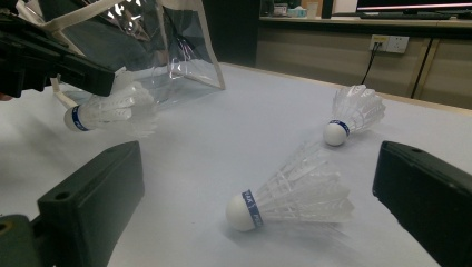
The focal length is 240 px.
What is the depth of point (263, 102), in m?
0.404
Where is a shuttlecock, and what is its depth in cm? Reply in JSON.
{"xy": [357, 106], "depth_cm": 28.1}
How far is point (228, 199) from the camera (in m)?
0.204
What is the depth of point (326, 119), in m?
0.344
